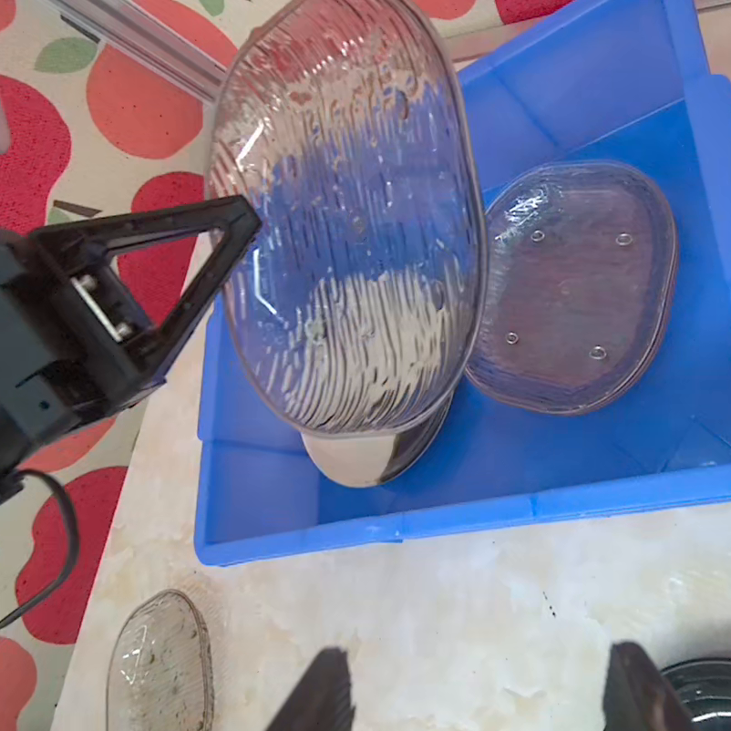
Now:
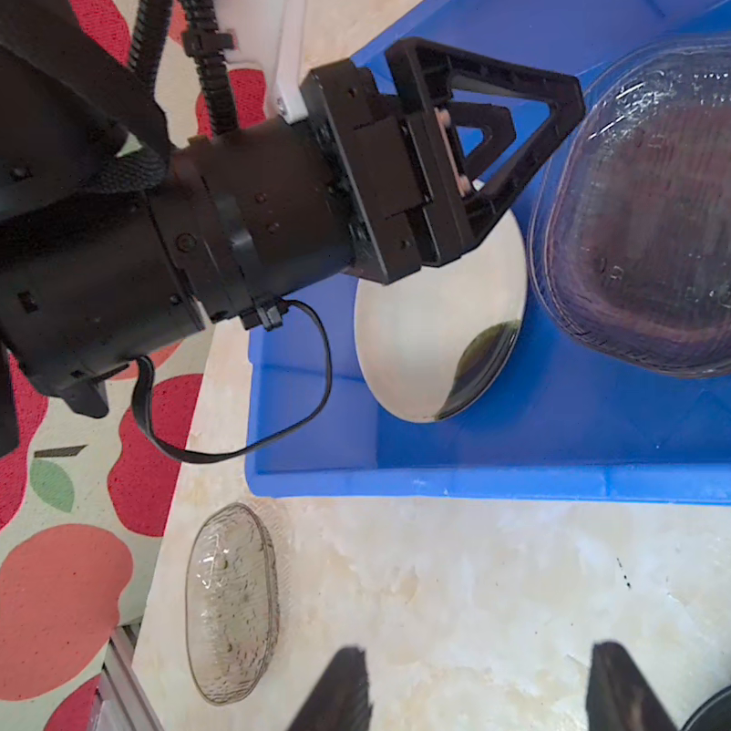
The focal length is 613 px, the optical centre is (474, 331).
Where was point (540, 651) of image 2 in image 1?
[479, 689]
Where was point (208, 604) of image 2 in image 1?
[131, 704]
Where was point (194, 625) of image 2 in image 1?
[115, 728]
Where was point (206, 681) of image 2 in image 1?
out of view
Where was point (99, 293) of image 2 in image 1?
moved
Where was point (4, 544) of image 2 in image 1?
out of view
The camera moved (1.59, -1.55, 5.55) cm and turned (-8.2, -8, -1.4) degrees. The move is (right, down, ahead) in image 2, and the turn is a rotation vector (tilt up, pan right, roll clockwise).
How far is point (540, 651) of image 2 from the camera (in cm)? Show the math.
Match in image 1: (479, 689)
Lens distortion: small, but non-square pixels can throw off triangulation
Estimated depth ≈ 33.2 cm
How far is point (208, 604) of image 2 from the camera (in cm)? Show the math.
Match in image 1: (131, 704)
Lens distortion: small, but non-square pixels can throw off triangulation
Estimated depth ≈ 56.5 cm
